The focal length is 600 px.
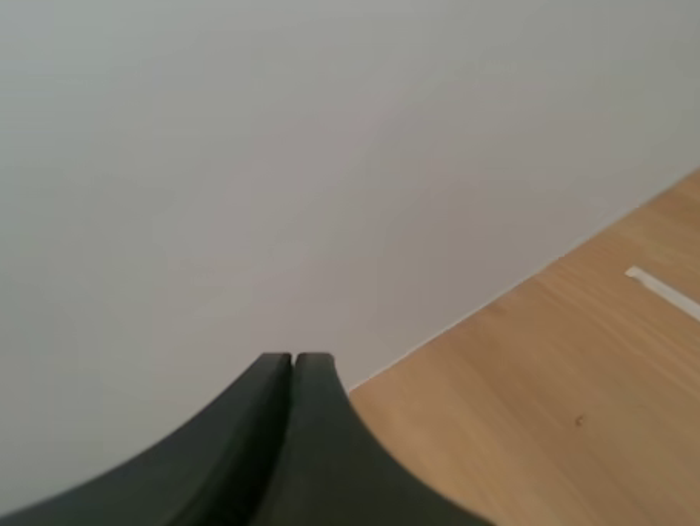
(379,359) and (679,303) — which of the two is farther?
(379,359)

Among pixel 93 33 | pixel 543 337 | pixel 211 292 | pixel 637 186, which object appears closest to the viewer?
pixel 93 33

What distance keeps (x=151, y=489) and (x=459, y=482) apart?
40.2 centimetres

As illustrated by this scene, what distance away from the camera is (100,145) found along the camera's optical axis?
36.6 cm

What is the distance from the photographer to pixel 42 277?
1.289 feet

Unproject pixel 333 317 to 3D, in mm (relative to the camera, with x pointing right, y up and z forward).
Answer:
(-14, -44, 497)

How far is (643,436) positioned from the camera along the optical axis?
15.85 inches

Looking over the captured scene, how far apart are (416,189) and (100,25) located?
0.25 m

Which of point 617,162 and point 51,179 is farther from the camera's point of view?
point 617,162

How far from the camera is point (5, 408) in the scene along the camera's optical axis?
42.9 centimetres

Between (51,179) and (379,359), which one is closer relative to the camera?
(51,179)

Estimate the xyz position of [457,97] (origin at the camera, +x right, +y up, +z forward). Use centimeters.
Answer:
(8.1, 12.4, 43.9)

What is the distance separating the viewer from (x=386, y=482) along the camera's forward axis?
71 mm

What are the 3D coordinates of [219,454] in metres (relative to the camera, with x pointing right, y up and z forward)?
(-0.016, -0.024, 0.077)

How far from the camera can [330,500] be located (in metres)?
0.06

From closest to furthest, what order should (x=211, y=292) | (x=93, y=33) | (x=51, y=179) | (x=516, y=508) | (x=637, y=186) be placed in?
(x=93, y=33) → (x=51, y=179) → (x=516, y=508) → (x=211, y=292) → (x=637, y=186)

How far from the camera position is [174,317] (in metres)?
0.44

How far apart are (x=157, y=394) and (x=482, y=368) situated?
0.26m

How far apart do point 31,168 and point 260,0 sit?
0.17 m

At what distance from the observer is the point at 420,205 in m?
0.47

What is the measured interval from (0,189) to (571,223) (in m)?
0.45

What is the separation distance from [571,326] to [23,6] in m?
0.45

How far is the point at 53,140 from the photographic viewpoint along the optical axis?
1.163 ft
